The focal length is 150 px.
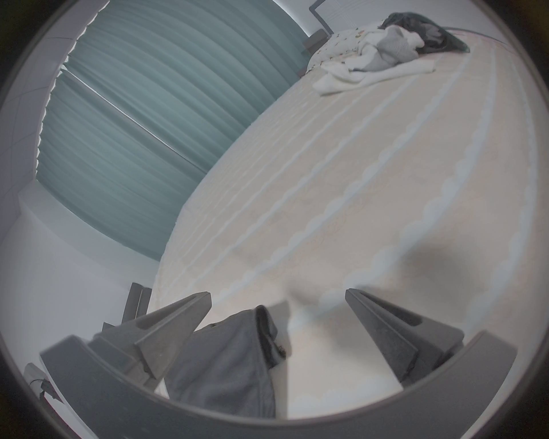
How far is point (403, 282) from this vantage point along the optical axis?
0.079 meters

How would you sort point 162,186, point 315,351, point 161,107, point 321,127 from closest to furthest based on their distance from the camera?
point 315,351 < point 321,127 < point 161,107 < point 162,186

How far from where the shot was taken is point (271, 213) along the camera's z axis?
0.225 meters

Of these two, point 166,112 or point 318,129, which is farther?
point 166,112

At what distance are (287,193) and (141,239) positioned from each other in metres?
2.296

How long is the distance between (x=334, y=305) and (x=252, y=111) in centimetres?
153.7

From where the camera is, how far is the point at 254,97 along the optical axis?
1.098 meters

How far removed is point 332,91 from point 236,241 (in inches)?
16.78

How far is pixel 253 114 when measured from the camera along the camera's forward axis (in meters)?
1.192

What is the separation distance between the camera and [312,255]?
14.4 cm

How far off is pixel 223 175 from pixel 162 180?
1.187m

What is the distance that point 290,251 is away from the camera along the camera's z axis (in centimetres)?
16.4

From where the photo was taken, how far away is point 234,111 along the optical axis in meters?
1.136

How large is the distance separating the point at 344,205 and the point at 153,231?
86.55 inches

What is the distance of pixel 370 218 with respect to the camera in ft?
0.389

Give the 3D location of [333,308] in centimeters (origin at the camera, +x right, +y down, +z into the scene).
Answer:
(4.8, 7.1, 10.4)

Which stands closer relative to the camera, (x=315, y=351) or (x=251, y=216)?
(x=315, y=351)

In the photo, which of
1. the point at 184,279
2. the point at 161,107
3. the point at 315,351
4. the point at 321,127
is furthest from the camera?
the point at 161,107

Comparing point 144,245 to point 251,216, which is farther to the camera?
point 144,245

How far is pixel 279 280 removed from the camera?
155 millimetres

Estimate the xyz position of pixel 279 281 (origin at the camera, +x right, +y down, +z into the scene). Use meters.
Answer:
(0.006, 0.066, 0.154)

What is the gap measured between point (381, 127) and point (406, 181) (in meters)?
0.103

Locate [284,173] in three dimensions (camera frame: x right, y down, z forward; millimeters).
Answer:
(17, -84, 259)
